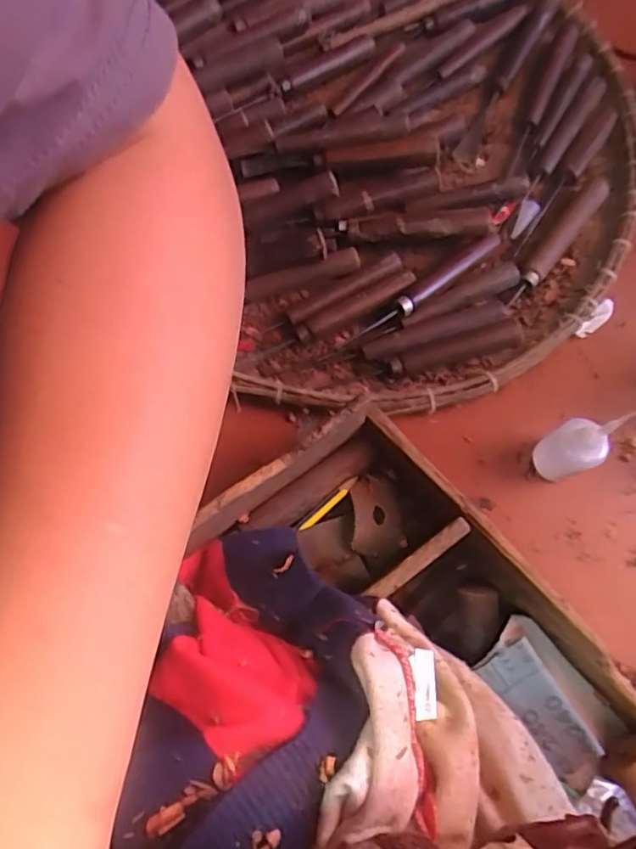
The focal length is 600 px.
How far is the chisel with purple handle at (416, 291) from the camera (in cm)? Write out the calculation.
Endpoints: (346, 349), (495, 232)
Actual span ~ 15.1 cm
Span in pixels = sqrt((495 - 346)**2 + (349 - 232)**2) = 189 px
Depth = focal length * actual span / span in pixels = 600 * 15.1 / 189 = 47.9 cm
